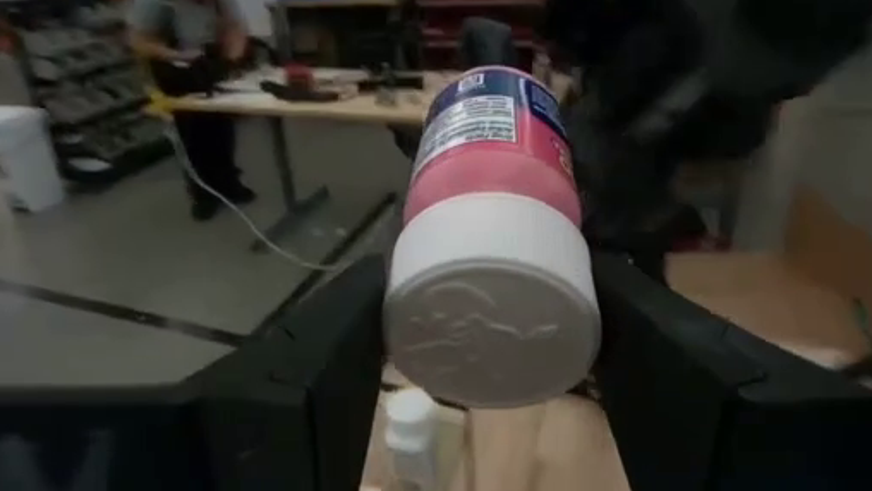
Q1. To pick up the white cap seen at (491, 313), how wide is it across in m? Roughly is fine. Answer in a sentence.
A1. For the white cap seen at (491, 313), the width is 0.03m.

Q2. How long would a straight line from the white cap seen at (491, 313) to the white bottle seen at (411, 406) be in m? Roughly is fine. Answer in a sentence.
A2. The distance separating the white cap seen at (491, 313) and the white bottle seen at (411, 406) is roughly 0.41m.

